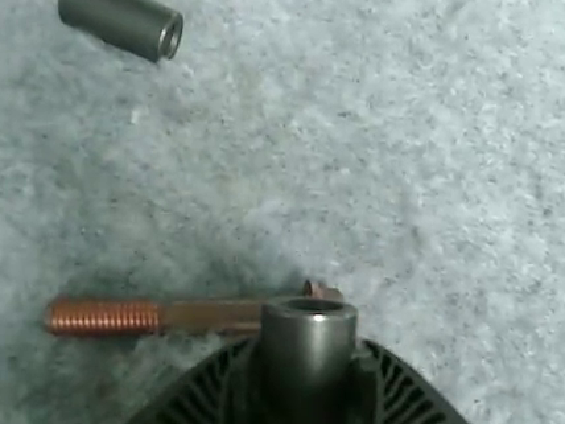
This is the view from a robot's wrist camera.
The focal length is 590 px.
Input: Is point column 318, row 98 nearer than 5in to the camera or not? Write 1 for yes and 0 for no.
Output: 0
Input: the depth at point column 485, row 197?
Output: about 7.8in
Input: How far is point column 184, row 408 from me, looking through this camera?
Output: about 4.0in
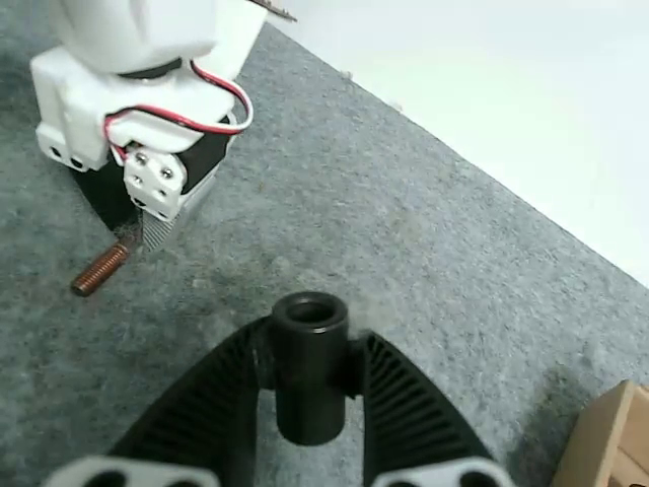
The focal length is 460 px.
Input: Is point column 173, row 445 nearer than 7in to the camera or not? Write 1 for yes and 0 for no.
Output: 1
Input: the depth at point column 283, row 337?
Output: about 4.6in
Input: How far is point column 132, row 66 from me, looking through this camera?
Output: about 5.8in
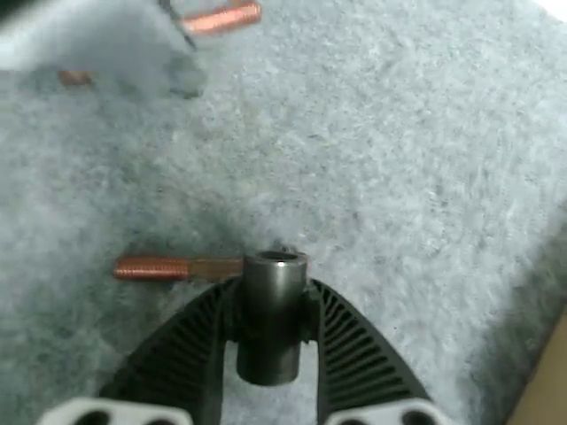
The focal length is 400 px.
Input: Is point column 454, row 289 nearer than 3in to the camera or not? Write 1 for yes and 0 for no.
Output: 0
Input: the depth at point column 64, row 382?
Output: about 5.2in
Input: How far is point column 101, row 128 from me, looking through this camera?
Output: about 6.9in
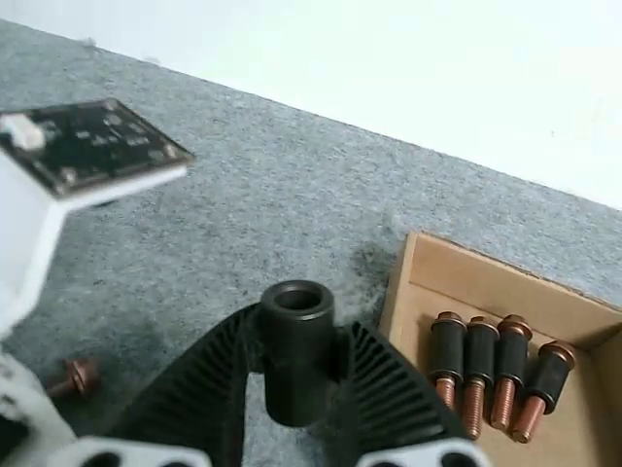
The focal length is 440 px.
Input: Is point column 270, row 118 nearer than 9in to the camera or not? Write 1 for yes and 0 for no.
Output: 0
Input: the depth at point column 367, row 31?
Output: about 15.5in
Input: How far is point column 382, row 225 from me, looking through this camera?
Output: about 13.1in
